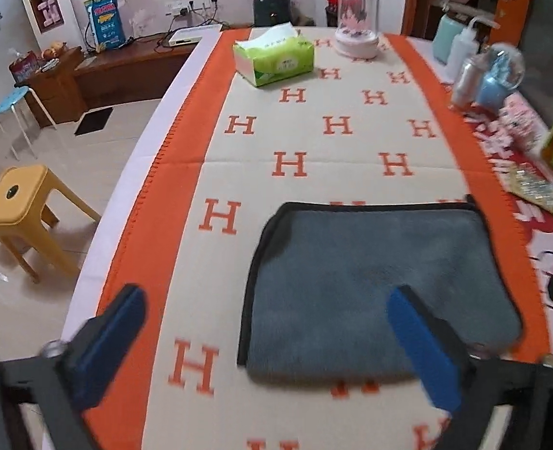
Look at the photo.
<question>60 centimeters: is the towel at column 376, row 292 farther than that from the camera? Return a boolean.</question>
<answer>false</answer>
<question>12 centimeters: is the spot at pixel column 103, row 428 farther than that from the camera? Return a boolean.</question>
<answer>true</answer>
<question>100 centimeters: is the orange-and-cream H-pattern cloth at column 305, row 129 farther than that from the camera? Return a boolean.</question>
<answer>false</answer>
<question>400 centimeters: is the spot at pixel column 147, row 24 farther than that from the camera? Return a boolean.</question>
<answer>false</answer>
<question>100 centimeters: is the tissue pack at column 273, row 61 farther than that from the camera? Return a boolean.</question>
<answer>false</answer>
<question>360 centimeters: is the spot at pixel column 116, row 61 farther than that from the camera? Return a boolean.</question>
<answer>false</answer>
